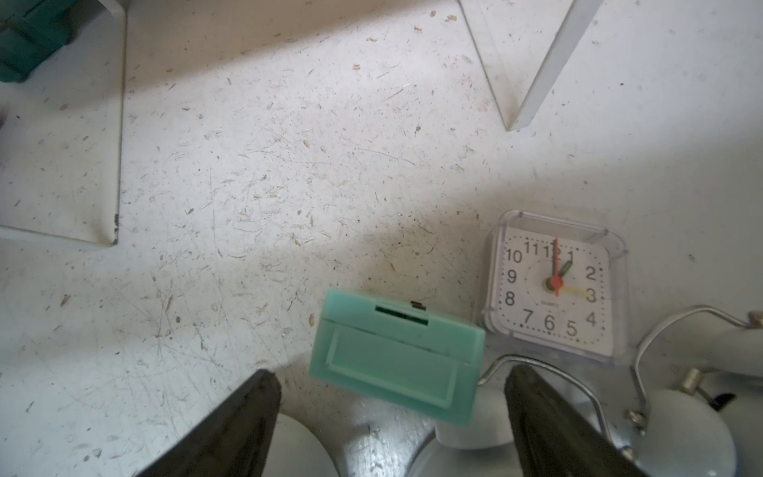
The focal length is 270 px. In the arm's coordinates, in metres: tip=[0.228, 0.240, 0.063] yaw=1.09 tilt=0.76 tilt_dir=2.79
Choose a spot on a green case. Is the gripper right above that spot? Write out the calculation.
Green case: at (403, 355)
Spot straight below the gripper: (402, 361)
Offset right in the image ≈ 0.005 m
Offset up in the image ≈ 0.009 m
Image right, in the arm's axes = (cos(yaw), sin(yaw)) = (cos(1.09), sin(1.09)) = (0.462, 0.887)
Image up, in the arm's axes = (-sin(yaw), cos(yaw)) = (-0.887, 0.462)
Move = offset right × image right + offset up × image up = 0.005 × (0.462, 0.887) + 0.009 × (-0.887, 0.462) = (-0.006, 0.009) m
New position = tip + move = (0.228, 0.240) + (-0.006, 0.009) = (0.222, 0.249) m
Distance to move = √((-0.006)² + 0.009²) = 0.011 m
Lined up (within 0.02 m)? 0.011 < 0.02, so yes
